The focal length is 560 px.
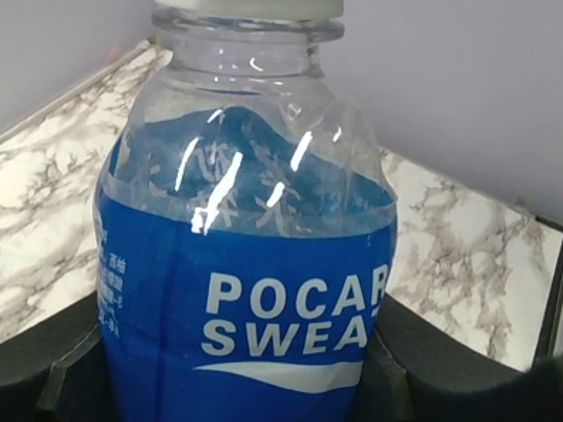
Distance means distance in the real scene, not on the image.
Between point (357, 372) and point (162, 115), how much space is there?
0.051 metres

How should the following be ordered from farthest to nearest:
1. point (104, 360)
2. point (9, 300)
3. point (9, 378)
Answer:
1. point (9, 300)
2. point (104, 360)
3. point (9, 378)

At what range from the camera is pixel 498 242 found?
754 millimetres

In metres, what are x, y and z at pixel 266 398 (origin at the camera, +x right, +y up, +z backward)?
(-0.002, -0.029, -0.088)

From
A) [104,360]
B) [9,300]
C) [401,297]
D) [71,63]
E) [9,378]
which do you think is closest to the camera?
[9,378]

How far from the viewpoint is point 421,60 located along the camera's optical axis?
783mm

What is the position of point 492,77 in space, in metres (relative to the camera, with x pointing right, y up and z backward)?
(0.285, 0.181, -0.750)

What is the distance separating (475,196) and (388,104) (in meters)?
0.189

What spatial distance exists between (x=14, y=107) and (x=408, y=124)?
22.61 inches

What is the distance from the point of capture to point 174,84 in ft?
0.294

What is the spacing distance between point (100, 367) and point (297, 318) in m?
0.032

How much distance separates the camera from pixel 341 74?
33.85 inches

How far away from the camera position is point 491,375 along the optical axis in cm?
7.0

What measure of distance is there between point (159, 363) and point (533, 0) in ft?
2.367

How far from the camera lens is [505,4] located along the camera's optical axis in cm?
68.5

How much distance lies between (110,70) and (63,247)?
1.183 feet

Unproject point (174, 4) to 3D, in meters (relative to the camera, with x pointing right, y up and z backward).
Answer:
(-0.017, 0.033, -0.087)

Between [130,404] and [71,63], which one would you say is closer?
[130,404]

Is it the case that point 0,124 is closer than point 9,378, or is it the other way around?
point 9,378

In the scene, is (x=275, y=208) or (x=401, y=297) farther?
(x=401, y=297)

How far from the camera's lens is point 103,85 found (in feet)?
2.782

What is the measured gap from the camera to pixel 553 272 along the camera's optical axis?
733mm

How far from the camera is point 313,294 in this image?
8.4cm
